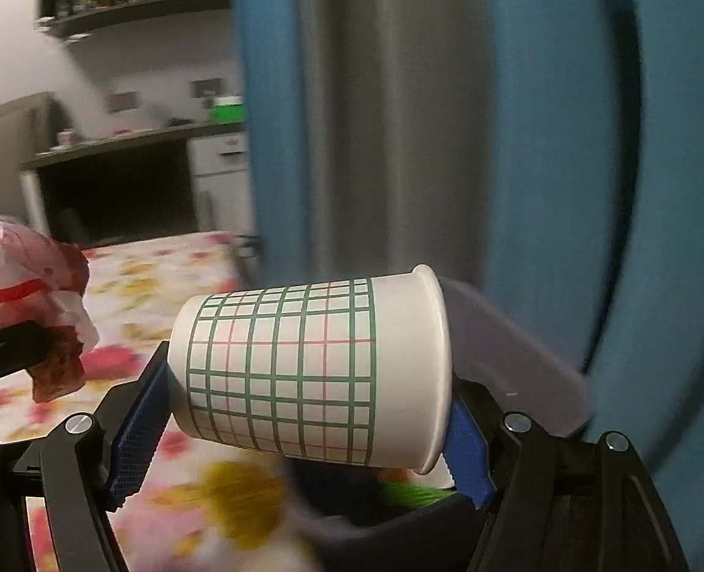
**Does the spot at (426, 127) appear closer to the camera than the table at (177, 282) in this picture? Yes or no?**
Yes.

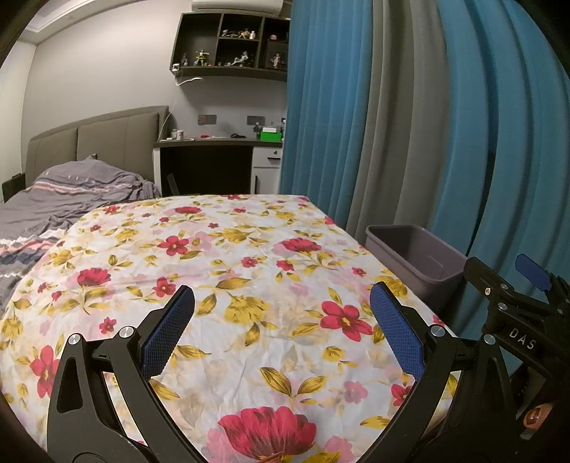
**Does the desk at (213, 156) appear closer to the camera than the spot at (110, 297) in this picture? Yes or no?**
No.

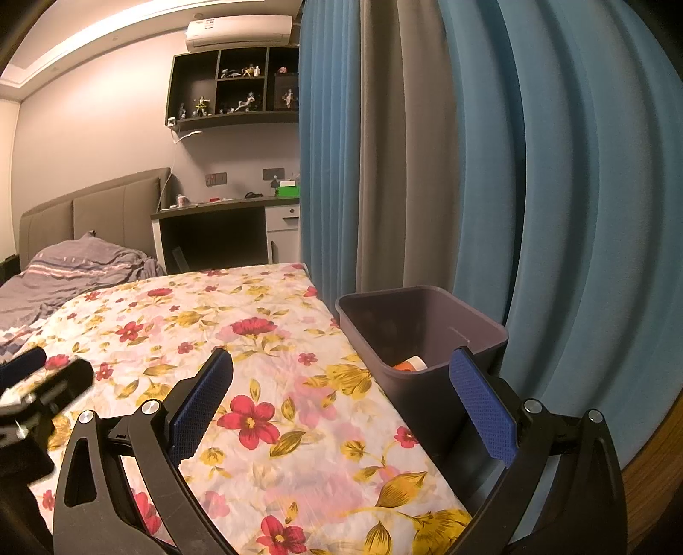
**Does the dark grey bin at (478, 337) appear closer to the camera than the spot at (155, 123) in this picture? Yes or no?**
Yes.

